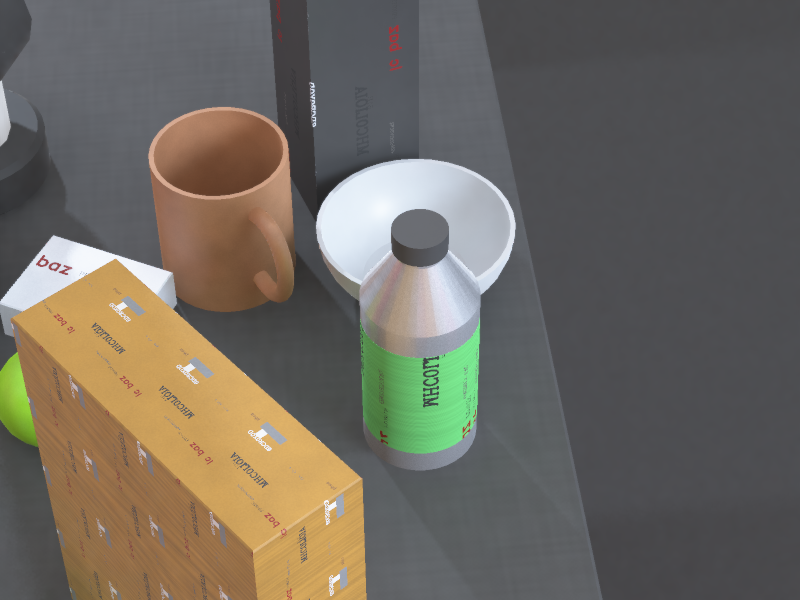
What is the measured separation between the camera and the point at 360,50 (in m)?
1.136

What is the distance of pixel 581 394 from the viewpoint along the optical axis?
6.433ft

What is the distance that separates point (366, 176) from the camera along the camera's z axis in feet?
3.911

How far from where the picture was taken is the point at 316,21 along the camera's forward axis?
1.108m

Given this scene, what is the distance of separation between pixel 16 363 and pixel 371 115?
0.875 feet

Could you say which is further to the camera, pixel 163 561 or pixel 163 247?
pixel 163 247

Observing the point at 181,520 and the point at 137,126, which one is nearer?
the point at 181,520

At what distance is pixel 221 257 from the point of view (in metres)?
1.138

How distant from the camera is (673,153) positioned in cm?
221.8

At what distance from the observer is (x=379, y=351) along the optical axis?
1025 millimetres

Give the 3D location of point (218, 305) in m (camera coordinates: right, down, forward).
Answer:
(-0.110, 0.003, 1.168)

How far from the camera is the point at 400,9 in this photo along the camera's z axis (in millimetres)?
1127

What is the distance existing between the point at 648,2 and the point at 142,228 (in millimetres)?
1327

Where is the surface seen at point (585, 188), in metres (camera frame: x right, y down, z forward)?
(0.210, -0.126, 2.177)

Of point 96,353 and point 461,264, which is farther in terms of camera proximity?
point 461,264

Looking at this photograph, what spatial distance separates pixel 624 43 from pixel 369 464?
4.491 ft

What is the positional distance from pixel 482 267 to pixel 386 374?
0.551 feet
